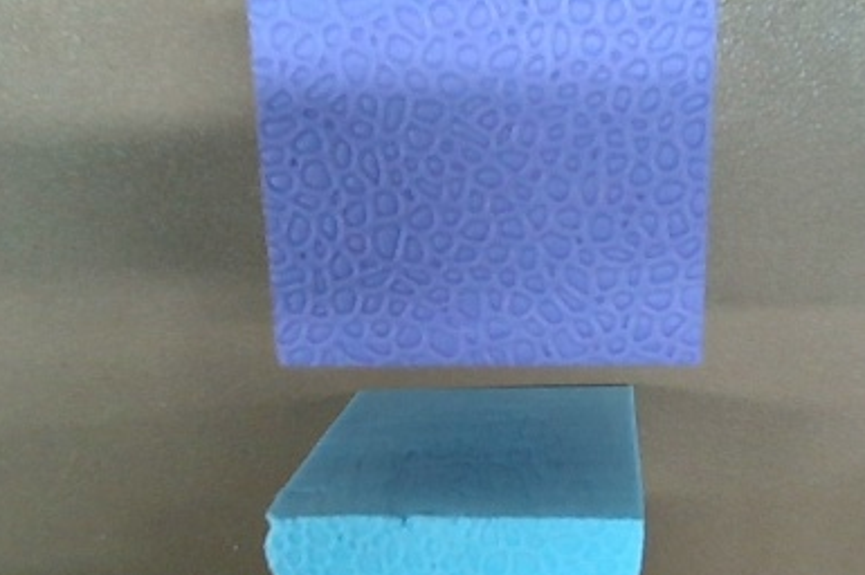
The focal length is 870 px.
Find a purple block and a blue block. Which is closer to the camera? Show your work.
Purple block: at (484, 84), depth ≈ 10.8 cm
Blue block: at (459, 535), depth ≈ 13.0 cm
Depths: 10.8 < 13.0
Answer: purple block
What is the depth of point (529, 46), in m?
0.107
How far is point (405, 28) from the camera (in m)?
0.107
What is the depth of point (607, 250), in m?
0.113
